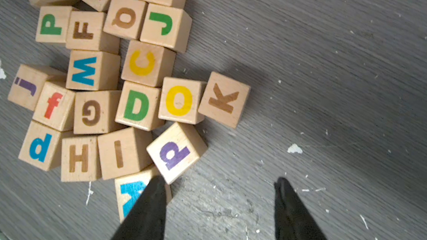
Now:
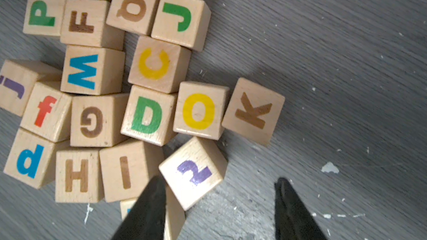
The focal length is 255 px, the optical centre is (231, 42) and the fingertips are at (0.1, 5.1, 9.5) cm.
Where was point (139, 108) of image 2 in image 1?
[130, 99]
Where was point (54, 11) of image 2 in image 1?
[61, 22]
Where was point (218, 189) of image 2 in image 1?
[199, 170]
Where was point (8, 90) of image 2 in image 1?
[23, 89]
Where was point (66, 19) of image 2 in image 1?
[70, 29]
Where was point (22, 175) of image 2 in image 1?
[34, 160]
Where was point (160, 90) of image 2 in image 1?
[148, 84]
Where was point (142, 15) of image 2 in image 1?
[133, 23]
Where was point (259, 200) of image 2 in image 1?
[234, 179]
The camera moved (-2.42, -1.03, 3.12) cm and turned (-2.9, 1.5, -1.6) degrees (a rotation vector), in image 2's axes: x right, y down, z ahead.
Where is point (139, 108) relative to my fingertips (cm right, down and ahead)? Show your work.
In image 1: (130, 99)
Lens distortion: small
Corrected for the turn = (130, 99) rotated by (2.9, -1.5, 1.6) degrees = (122, 83)
Shift in y = 83 - 108 = -25 px
Pixels from centre = 83 - 42 = 41 px
Depth = (focal length · move down - pixels from centre · move ahead) / shift = (255 · (-1.03) - 41 · 3.12) / (-25) = (-262.65 - 127.92) / (-25) = -390.57 / (-25) = 15.6 cm
Right of the camera ≈ -5.7 cm
Down from the camera ≈ 3.7 cm
From the fingertips = (right, down, depth) - fingertips = (-5.7, 3.7, 15.6) - (0.1, 5.1, 9.5) = (-5.8, -1.4, 6.1) cm
Between the fingers? no
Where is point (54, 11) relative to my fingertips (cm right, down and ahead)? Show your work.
In image 1: (61, 22)
Lens distortion: small
Corrected for the turn = (61, 22) rotated by (2.9, -1.5, 1.6) degrees = (51, 4)
Shift in y = 4 - 11 = -7 px, too small to triangulate
Estimated depth ≈ 17.4 cm
Right of the camera = (x - centre x) · depth / focal length = (54 - 231) · 17.4 / 255 = -12.1 cm
Down from the camera = (y - centre y) · depth / focal length = (11 - 42) · 17.4 / 255 = -2.1 cm
From the fingertips = (right, down, depth) - fingertips = (-12.1, -2.1, 17.4) - (0.1, 5.1, 9.5) = (-12.2, -7.2, 7.9) cm
Between the fingers? no
